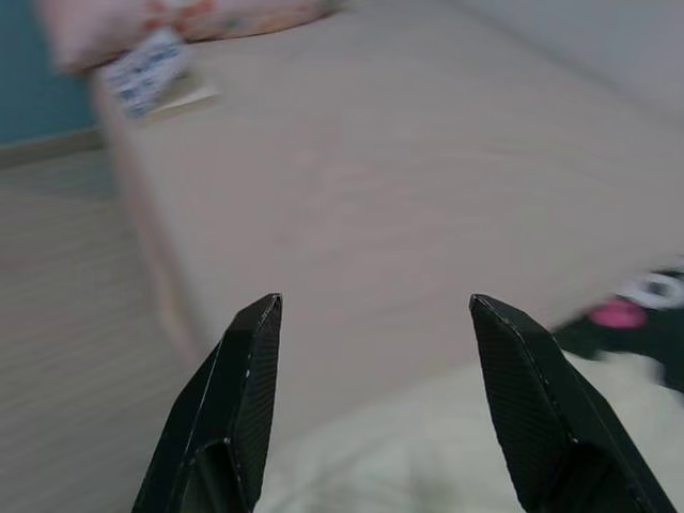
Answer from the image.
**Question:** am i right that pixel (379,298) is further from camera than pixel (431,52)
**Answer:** No

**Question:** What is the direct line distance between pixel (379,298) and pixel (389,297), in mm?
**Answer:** 11 mm

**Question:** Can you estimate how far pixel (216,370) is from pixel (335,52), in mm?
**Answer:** 899 mm

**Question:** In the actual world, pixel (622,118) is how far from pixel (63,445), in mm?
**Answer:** 1195 mm

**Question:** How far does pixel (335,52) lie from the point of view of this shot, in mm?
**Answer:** 874 mm

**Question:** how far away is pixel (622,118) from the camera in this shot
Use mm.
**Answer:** 787 mm

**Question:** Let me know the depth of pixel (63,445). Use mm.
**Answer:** 813 mm

